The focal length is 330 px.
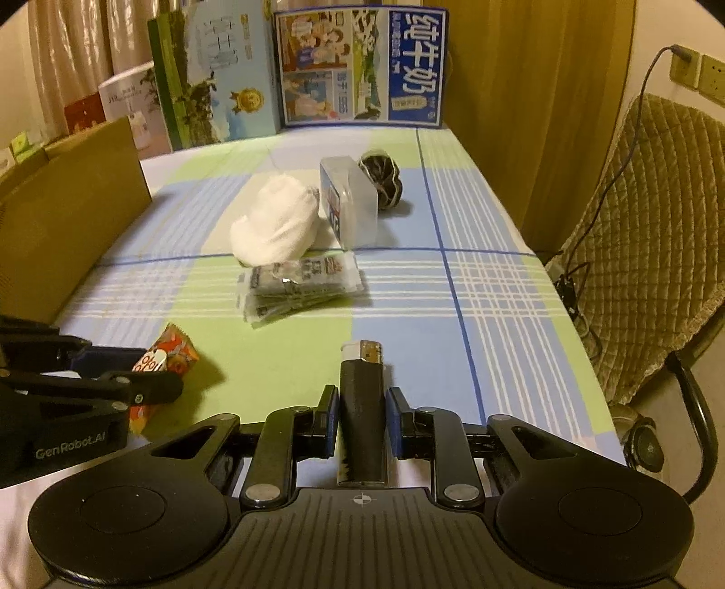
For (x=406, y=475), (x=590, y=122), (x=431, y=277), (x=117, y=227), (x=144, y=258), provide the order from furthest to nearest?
(x=590, y=122) → (x=117, y=227) → (x=144, y=258) → (x=431, y=277) → (x=406, y=475)

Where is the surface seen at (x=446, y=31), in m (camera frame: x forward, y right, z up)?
(0.382, 0.132, 0.443)

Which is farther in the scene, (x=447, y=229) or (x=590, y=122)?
(x=590, y=122)

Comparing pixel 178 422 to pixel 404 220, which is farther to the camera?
pixel 404 220

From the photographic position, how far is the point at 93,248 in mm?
280

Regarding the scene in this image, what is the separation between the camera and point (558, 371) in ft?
0.64

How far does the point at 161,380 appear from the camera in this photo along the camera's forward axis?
0.508ft

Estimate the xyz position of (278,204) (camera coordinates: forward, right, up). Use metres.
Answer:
(0.260, -0.067, 0.089)

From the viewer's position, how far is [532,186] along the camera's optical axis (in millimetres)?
696

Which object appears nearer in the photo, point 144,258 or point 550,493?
point 550,493

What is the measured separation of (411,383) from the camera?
19.5cm

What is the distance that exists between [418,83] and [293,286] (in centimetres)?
45.0

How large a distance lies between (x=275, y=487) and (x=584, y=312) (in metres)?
0.81

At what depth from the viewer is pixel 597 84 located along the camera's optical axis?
48.4cm

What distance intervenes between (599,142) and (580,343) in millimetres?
715

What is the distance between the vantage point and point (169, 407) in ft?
0.60

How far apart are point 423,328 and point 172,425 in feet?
0.57

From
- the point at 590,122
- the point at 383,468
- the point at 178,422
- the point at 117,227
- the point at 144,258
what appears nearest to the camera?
the point at 383,468

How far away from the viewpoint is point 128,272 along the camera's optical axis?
27.6 cm

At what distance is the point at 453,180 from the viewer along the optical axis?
0.37 m

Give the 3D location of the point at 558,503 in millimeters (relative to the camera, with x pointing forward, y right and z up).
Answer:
(48, 37, -35)

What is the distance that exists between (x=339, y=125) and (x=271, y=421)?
0.56 meters

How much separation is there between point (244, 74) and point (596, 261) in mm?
785
